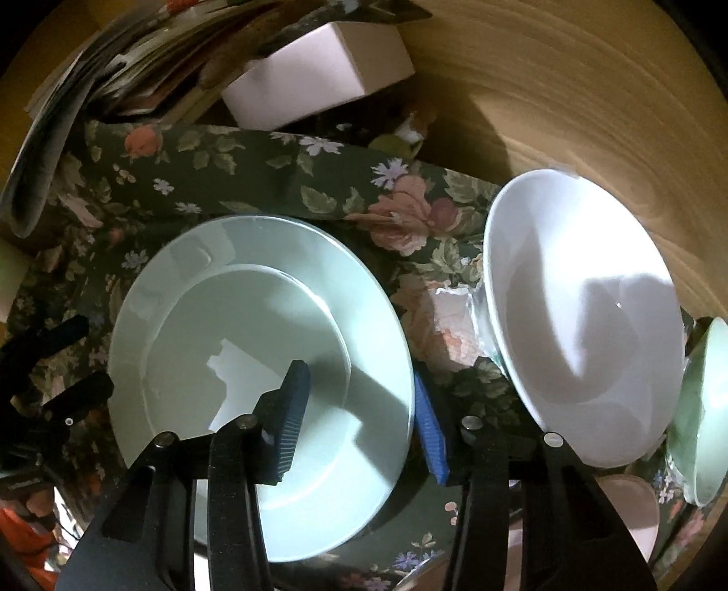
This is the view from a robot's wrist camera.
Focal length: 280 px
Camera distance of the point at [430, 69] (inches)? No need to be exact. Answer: 4 inches
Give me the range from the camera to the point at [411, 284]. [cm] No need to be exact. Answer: 14 centimetres
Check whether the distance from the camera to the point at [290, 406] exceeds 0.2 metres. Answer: No
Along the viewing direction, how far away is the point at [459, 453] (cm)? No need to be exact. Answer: 7 centimetres
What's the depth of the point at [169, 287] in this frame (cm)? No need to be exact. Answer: 15 centimetres
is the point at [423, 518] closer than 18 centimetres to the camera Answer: Yes
